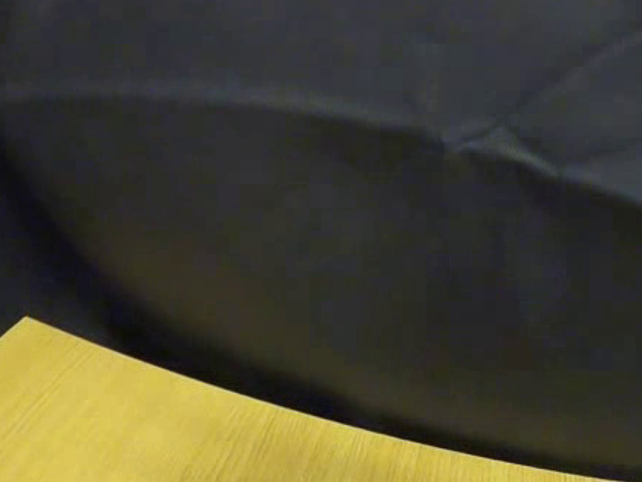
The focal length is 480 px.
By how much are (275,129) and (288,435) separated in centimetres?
18.7

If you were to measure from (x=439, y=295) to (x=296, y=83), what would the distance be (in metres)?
0.138

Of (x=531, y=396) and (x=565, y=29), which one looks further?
(x=531, y=396)

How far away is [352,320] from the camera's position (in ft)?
0.822

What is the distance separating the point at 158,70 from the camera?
22.9 centimetres

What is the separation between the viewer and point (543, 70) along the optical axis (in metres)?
0.171

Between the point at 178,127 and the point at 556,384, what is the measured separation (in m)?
0.269

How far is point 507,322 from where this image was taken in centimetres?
22.5

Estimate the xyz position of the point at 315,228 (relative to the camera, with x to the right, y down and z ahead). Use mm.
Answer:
(-3, -7, 234)

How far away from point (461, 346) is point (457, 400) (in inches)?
1.84

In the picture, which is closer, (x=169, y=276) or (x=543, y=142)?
(x=543, y=142)

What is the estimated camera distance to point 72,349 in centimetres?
30.8

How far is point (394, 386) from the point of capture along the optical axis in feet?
0.859

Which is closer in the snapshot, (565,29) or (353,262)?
(565,29)

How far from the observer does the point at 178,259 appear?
0.896 ft

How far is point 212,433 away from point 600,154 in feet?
0.860

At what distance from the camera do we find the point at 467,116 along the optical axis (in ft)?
0.619

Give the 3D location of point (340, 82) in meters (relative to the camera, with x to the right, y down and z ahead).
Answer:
(0.004, -0.081, 0.201)

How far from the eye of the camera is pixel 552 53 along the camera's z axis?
16.7cm

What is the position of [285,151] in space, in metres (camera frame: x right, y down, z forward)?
(-0.019, -0.049, 0.222)

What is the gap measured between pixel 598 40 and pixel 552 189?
0.082 m
